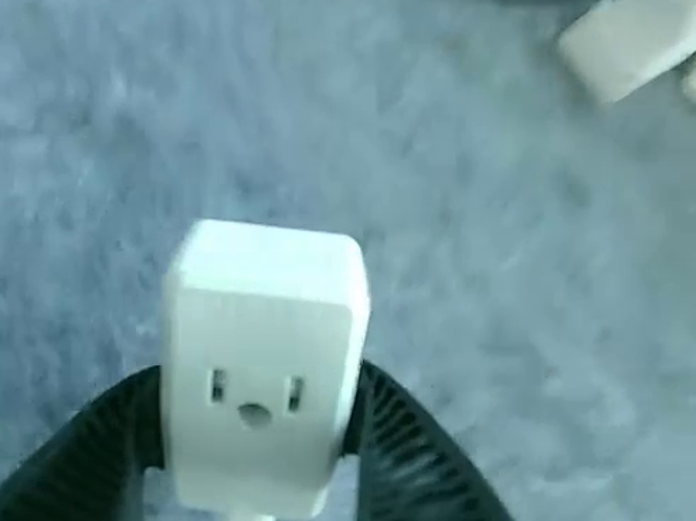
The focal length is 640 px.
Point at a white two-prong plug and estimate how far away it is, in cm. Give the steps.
Pixel: (267, 305)
Edge pixels: (162, 369), (355, 392)
Size in the image = √((355 − 162)² + (392 − 369)²) = 194 px
True size ≈ 3.2 cm
Distance from the camera = focal length × true size / size in the image = 640 × 3.2 / 194 = 10.6 cm
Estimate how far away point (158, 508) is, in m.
0.141
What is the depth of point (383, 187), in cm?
18.4
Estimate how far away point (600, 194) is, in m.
0.212
